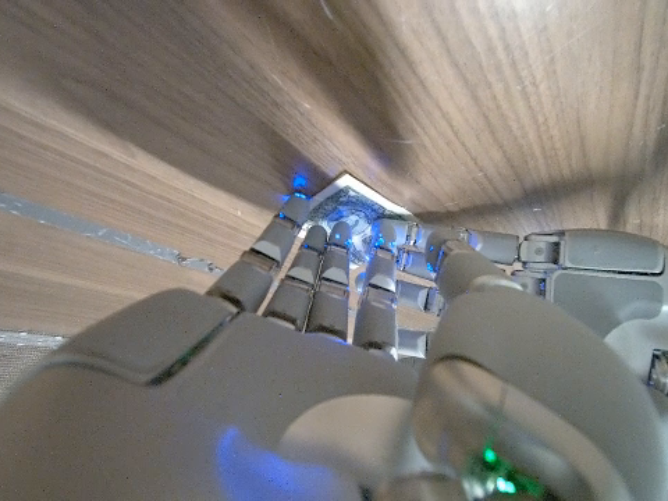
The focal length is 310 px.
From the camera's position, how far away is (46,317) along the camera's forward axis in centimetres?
33.3

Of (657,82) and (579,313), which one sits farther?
(579,313)

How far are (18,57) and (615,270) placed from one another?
27.1 centimetres

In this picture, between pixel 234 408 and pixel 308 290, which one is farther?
pixel 308 290

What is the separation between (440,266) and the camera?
12.1 cm

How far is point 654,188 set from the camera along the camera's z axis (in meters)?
0.197

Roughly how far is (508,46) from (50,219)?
0.807 ft

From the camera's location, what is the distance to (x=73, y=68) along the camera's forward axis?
4.63 inches

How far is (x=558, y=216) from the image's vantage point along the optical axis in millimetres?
219

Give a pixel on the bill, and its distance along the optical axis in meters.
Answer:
(358, 208), 0.186 meters

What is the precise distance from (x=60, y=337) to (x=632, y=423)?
0.511m

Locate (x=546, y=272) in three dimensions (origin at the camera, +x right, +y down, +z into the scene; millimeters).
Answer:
(124, 12, 173)

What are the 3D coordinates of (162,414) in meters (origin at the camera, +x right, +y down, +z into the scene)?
(-0.029, 0.025, 0.053)

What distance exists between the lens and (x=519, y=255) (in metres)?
0.178

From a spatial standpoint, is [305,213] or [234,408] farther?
[305,213]

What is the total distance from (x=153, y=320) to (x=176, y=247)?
0.173 meters

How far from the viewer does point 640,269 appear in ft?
0.505

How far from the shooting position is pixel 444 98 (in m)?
0.133
